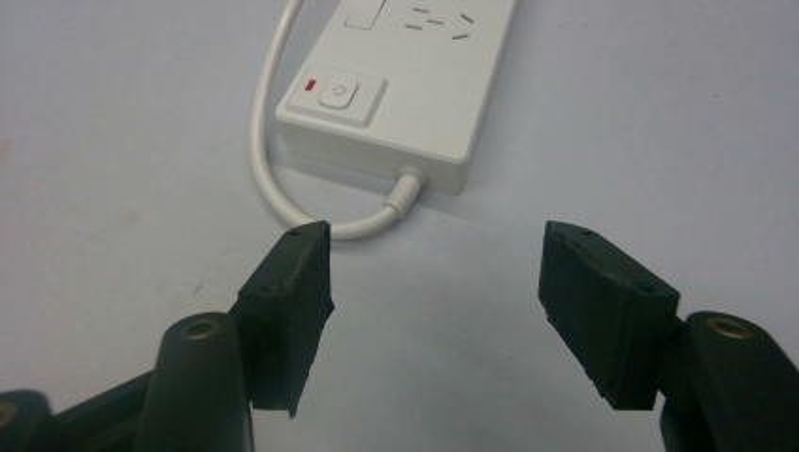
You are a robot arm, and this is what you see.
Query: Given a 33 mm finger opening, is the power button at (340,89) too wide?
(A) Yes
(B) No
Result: B
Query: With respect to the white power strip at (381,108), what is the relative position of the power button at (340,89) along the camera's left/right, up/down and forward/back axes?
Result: Left by 18 mm, up by 9 mm, forward by 2 mm.
